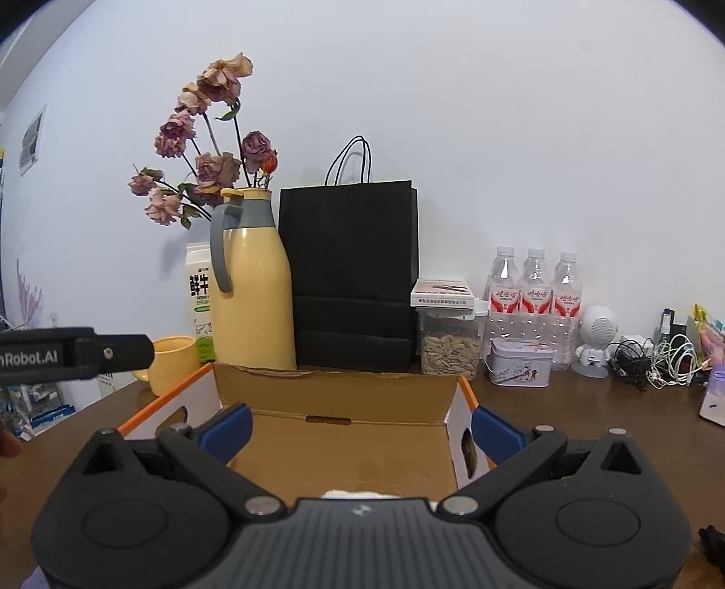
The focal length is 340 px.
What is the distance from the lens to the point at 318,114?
61.8cm

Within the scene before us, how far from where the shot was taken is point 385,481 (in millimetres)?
309

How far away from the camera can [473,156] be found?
569 mm

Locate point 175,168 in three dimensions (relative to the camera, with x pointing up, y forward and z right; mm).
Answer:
(430, 736, -507)

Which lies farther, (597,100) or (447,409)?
(597,100)

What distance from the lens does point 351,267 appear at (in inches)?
22.57

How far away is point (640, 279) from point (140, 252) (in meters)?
1.297

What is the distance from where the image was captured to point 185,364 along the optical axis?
0.473m

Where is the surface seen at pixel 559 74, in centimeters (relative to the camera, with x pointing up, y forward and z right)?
(52.8, 46.3, 41.2)

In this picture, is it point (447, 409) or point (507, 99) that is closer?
point (447, 409)

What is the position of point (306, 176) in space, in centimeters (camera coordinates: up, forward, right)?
(32.1, 66.1, -11.9)

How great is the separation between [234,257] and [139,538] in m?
0.471

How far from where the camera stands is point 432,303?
0.504 m

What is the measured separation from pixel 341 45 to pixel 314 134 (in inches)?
9.36

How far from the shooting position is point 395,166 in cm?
61.3

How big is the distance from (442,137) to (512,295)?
1.093 feet

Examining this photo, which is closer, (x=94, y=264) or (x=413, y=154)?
(x=413, y=154)

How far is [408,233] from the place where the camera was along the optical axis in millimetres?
523

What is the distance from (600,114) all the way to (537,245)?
0.345 m

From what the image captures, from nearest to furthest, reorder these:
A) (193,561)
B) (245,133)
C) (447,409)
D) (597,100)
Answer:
(193,561)
(447,409)
(597,100)
(245,133)

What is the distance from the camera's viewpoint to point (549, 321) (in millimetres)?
557

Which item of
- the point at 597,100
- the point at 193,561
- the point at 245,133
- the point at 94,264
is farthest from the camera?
the point at 94,264

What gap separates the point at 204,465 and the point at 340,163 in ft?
2.222
